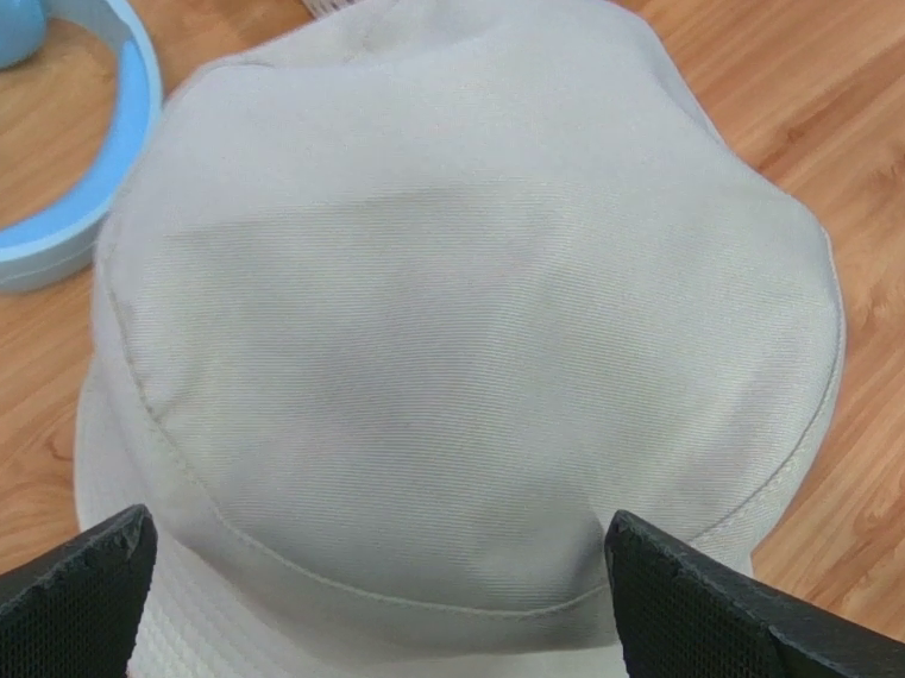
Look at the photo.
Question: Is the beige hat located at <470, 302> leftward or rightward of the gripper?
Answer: Going by the photo, right.

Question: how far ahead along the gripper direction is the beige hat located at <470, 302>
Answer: 0.033 m ahead.

